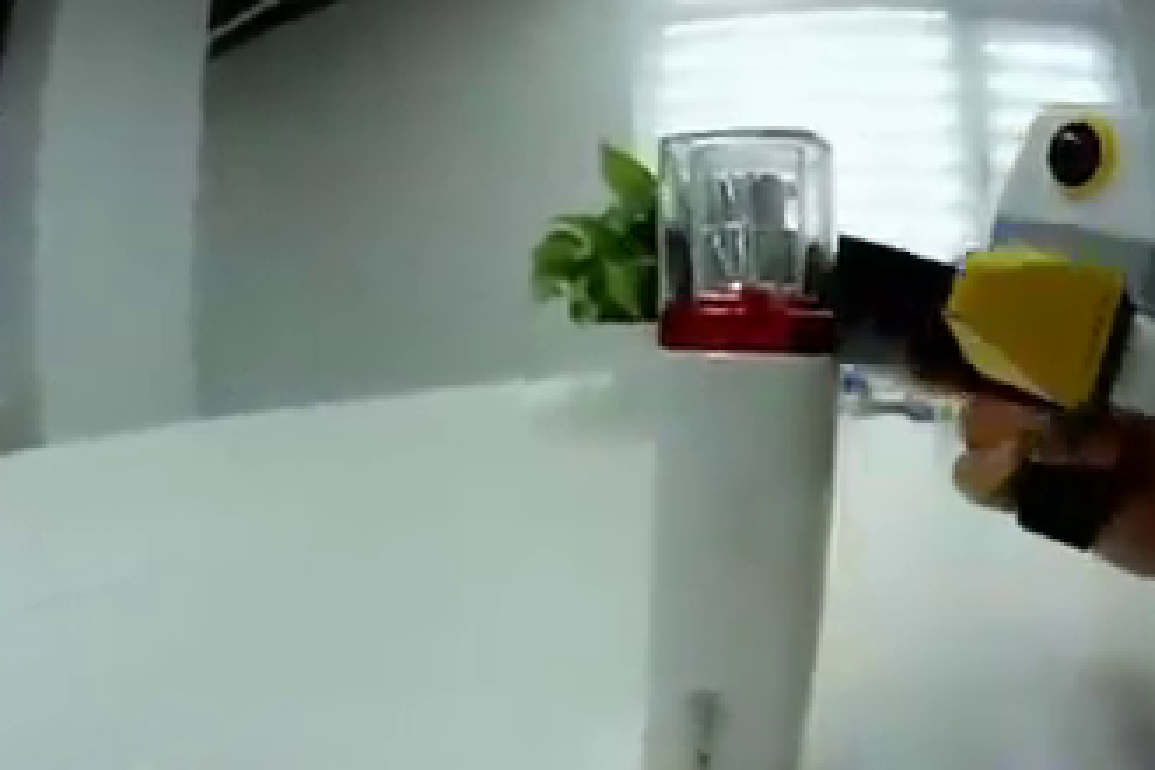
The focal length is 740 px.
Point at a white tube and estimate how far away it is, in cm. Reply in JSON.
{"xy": [747, 421], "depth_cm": 15.0}
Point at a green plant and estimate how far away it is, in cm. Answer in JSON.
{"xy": [593, 260], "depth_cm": 103.9}
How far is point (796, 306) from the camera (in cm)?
14.8
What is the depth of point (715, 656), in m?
0.16
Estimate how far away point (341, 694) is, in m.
0.25
